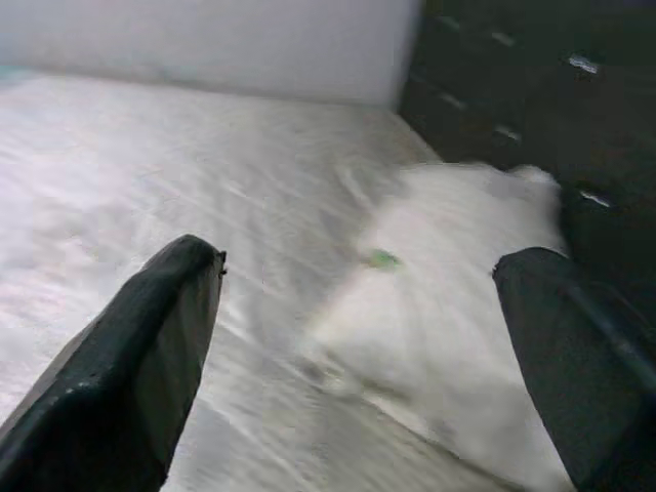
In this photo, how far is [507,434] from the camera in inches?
16.79

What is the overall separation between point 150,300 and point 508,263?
0.258 feet

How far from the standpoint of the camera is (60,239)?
2.214 feet

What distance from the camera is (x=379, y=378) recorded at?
1.588ft

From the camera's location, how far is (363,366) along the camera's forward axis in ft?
1.599

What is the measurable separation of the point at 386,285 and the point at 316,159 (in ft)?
2.127

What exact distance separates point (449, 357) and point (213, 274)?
40.1 cm

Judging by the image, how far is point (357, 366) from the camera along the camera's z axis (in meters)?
0.491

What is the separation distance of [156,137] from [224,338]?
0.685 meters

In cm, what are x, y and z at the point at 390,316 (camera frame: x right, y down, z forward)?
(7.5, 8.3, 48.4)

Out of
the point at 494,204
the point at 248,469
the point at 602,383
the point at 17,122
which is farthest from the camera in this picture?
the point at 17,122

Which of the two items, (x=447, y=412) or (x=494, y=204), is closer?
(x=447, y=412)

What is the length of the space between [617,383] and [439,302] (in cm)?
42.9

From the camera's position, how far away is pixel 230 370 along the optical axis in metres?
0.520

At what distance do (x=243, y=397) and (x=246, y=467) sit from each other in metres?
0.083

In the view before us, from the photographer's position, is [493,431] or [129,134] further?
[129,134]

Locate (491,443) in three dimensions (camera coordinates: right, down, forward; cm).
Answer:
(17.5, 20.8, 43.5)

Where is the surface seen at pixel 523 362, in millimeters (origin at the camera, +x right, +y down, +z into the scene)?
(45, 26, 94)

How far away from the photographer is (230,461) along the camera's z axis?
0.430 metres

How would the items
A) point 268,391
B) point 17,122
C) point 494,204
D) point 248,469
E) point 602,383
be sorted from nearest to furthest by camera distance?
point 602,383, point 248,469, point 268,391, point 494,204, point 17,122

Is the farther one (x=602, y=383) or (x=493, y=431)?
(x=493, y=431)

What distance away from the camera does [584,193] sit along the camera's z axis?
0.762 metres

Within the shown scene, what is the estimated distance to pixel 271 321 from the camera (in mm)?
599
